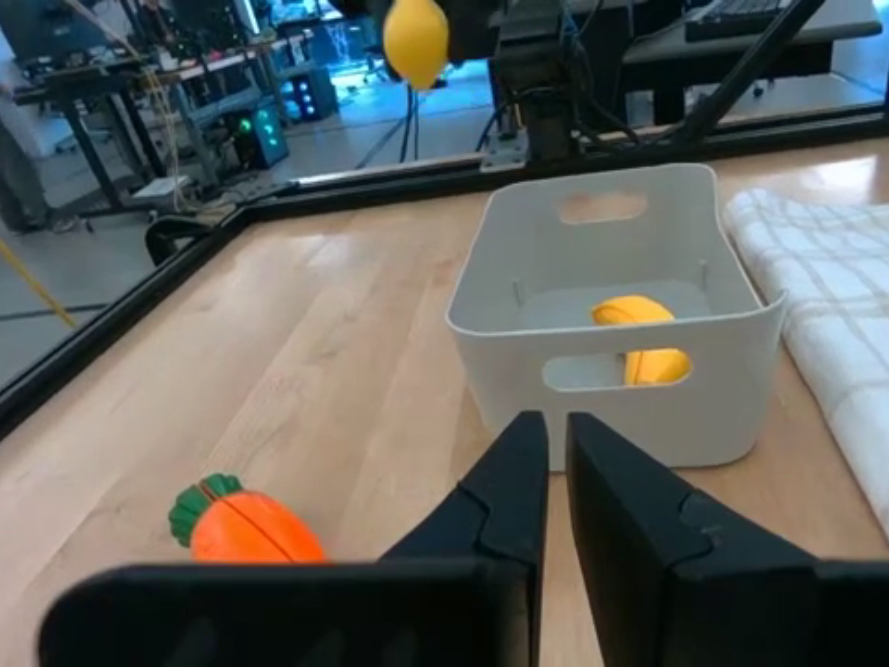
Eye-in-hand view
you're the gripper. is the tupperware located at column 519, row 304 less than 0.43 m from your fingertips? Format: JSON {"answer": true}
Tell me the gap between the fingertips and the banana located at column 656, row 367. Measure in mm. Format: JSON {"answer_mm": 159}
